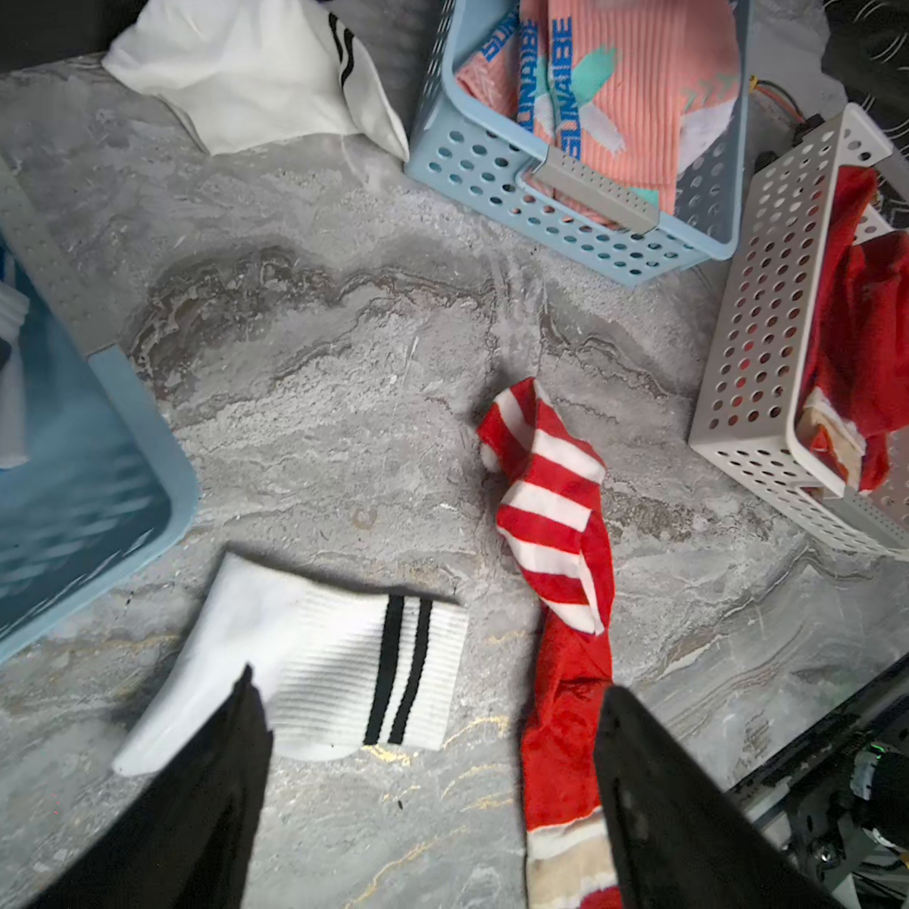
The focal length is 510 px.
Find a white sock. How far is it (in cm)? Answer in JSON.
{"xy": [351, 657], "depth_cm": 26.4}
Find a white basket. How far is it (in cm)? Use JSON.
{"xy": [806, 497], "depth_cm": 37.1}
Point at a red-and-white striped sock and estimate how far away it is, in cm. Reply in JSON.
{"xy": [548, 519], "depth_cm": 29.4}
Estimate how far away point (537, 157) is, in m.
0.263
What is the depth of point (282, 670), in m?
0.251
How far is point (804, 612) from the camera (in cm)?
42.8
